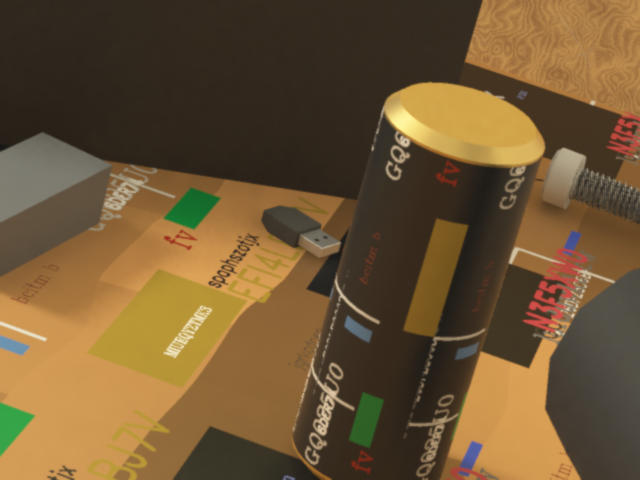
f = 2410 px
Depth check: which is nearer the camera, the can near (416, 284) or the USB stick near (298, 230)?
Should be the can.

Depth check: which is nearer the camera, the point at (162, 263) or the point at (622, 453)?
Should be the point at (622, 453).

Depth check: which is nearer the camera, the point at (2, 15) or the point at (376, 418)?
Should be the point at (376, 418).

